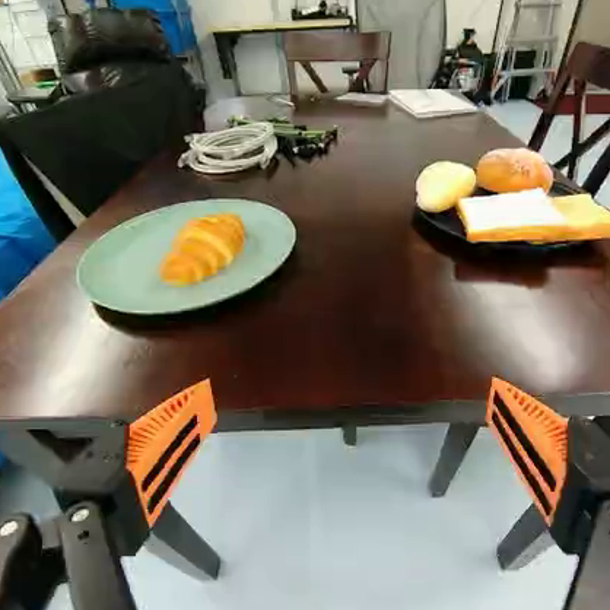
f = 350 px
Input: Please report the distance between the lens and the golden croissant. Answer in a sentence.
Output: In this image, the depth of the golden croissant is roughly 39.6 centimeters.
Input: Please report the distance between the lens and the yellow roll. Answer in a sentence.
Output: In this image, the depth of the yellow roll is roughly 48.1 centimeters.
Input: Please report the distance between the lens and the white booklet. Answer in a sentence.
Output: In this image, the depth of the white booklet is roughly 95.4 centimeters.
Input: Please report the distance between the lens and the dark wooden table. Answer in a sentence.
Output: In this image, the depth of the dark wooden table is roughly 35.6 centimeters.
Input: Please report the distance between the lens and the round bun. Answer in a sentence.
Output: In this image, the depth of the round bun is roughly 48.4 centimeters.
